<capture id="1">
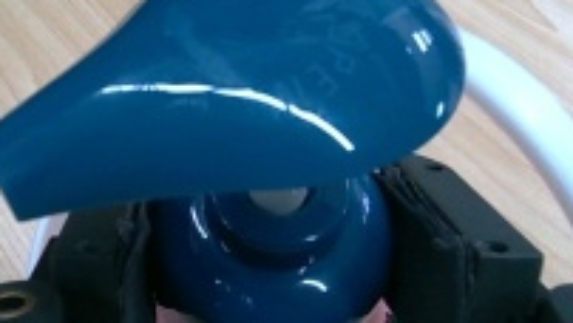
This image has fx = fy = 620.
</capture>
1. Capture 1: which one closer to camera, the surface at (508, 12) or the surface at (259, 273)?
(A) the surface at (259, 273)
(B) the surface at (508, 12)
A
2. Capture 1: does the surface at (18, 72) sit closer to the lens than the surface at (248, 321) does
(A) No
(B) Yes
A
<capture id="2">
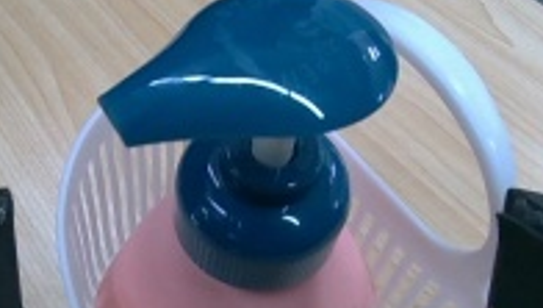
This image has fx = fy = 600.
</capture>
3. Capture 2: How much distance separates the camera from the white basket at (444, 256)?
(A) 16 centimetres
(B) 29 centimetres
A
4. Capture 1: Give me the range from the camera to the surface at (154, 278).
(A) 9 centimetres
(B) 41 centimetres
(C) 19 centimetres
A
